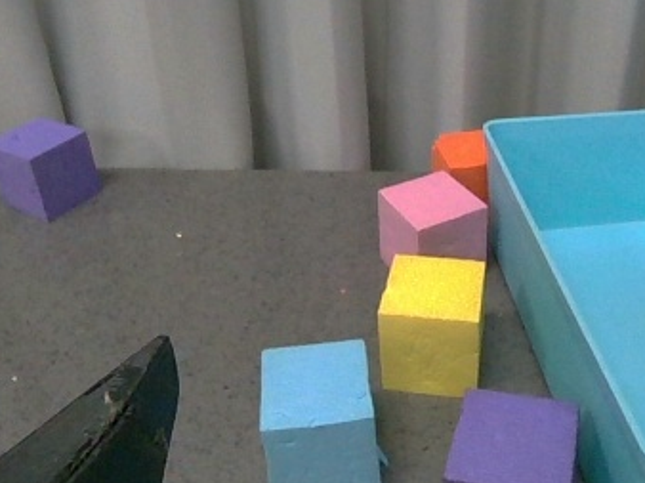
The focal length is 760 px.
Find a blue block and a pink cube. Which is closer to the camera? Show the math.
Blue block: at (319, 417), depth ~ 37.6 cm
Pink cube: at (434, 216), depth ~ 52.9 cm
Compare the depths: 37.6 < 52.9
Closer to the camera: blue block
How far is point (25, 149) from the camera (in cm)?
62.3
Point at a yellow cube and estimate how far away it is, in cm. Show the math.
Position in the image: (430, 319)
Endpoints: (425, 392), (433, 259)
Apparent size = sqrt((433 - 425)**2 + (392 - 259)**2) = 133 px
True size ~ 8.1 cm
Distance from the camera = focal length * true size / apparent size = 760 * 8.1 / 133 = 46.3 cm
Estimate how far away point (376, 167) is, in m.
0.77
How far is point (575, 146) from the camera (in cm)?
59.5
